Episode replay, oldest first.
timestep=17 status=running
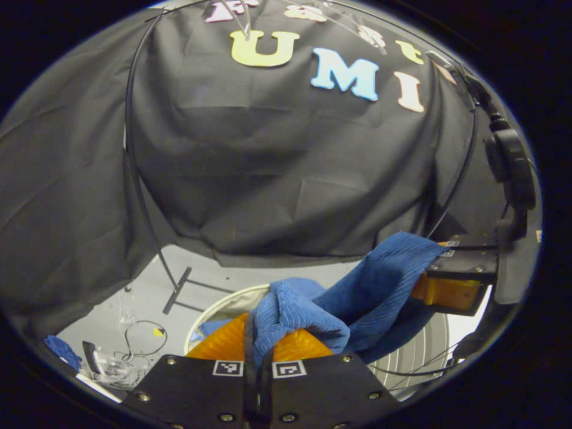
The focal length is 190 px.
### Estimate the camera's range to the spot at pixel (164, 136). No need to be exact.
620 mm

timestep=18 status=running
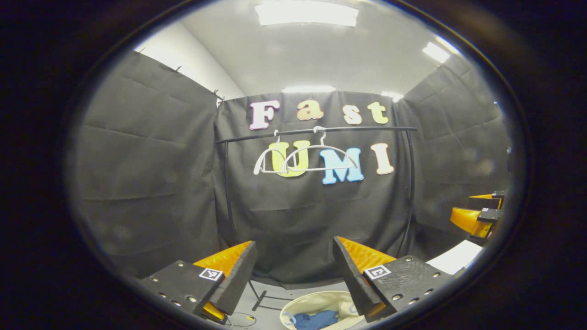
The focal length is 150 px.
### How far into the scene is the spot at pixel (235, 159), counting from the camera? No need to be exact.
1131 mm

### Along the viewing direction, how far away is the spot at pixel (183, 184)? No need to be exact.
861 mm

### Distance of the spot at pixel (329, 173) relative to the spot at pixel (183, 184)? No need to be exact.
1104 mm

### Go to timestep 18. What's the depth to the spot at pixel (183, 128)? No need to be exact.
907 mm

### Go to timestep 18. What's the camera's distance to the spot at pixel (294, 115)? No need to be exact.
1217 mm

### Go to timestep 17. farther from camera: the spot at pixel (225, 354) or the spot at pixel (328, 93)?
the spot at pixel (328, 93)

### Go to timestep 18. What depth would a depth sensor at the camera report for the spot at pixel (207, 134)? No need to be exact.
1165 mm

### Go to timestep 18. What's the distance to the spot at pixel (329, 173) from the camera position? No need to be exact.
1043 mm

